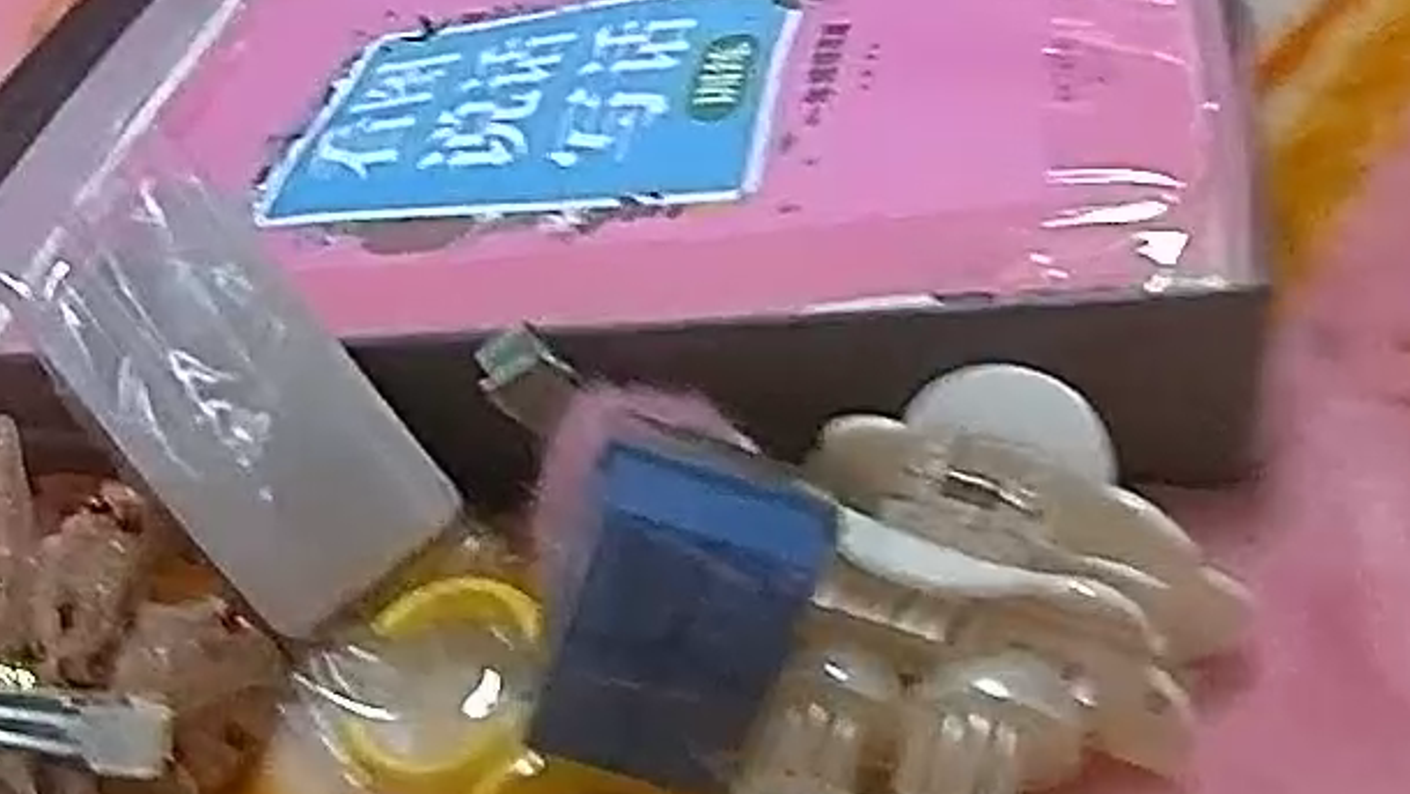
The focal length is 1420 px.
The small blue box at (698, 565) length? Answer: 1.8 in
